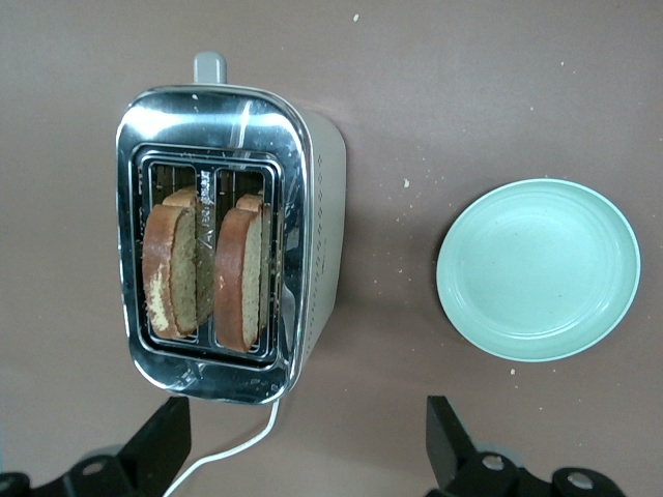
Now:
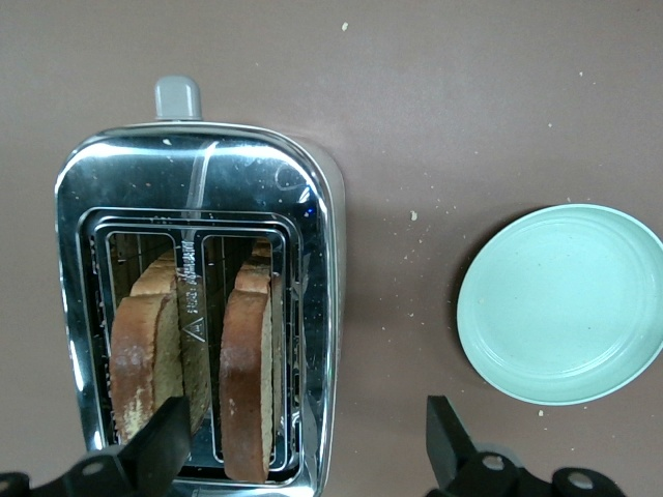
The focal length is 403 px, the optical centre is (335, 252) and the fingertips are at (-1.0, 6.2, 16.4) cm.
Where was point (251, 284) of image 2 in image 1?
[247, 205]
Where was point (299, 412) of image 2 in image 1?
[279, 312]
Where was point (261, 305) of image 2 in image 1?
[250, 216]
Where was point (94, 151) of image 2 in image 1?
[145, 102]
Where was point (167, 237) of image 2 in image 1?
[191, 169]
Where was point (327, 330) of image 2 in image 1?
[302, 247]
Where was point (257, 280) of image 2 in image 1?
[251, 202]
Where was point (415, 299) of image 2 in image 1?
[404, 258]
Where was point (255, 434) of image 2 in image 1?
[237, 305]
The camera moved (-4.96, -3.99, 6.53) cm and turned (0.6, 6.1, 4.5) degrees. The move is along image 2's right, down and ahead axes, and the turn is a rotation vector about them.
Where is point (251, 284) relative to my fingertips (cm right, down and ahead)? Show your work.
Match in image 1: (247, 205)
Lens distortion: small
Corrected for the turn = (247, 205) rotated by (-0.6, -6.1, -4.5) degrees = (198, 217)
Parallax in y = 217 − 284 = -67 px
Pixels from centre = 217 − 252 = -35 px
Depth = (focal length × move down − pixels from centre × move ahead) ÷ parallax = (403 × (-3.99) − (-35) × 6.53) ÷ (-67) = (-1607.97 − (-228.55)) ÷ (-67) = -1379.42 ÷ (-67) = 20.6 cm
Right of the camera = (x − centre x) × depth ÷ focal length = (251 − 335) × 20.6 ÷ 403 = -4.3 cm
Down from the camera = (y − centre y) × depth ÷ focal length = (284 − 252) × 20.6 ÷ 403 = 1.6 cm
From the fingertips = (right, down, depth) − fingertips = (-4.3, 1.6, 20.6) − (-1.0, 6.2, 16.4) = (-3.3, -4.6, 4.2) cm
Between the fingers? no
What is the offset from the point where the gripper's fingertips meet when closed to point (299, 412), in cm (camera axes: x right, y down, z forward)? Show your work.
Match in image 1: (279, 312)
Lens distortion: small
Corrected for the turn = (279, 312) rotated by (-0.6, -6.1, -4.5) degrees = (240, 324)
Parallax in y = 324 − 412 = -88 px
Pixels from centre = 324 − 252 = 72 px
Depth = (focal length × move down − pixels from centre × move ahead) ÷ parallax = (403 × (-3.99) − 72 × 6.53) ÷ (-88) = (-1607.97 − 470.16) ÷ (-88) = -2078.13 ÷ (-88) = 23.6 cm
Right of the camera = (x − centre x) × depth ÷ focal length = (299 − 335) × 23.6 ÷ 403 = -2.1 cm
Down from the camera = (y − centre y) × depth ÷ focal length = (412 − 252) × 23.6 ÷ 403 = 9.4 cm
From the fingertips = (right, down, depth) − fingertips = (-2.1, 9.4, 23.6) − (-1.0, 6.2, 16.4) = (-1.1, 3.2, 7.2) cm
Between the fingers? no
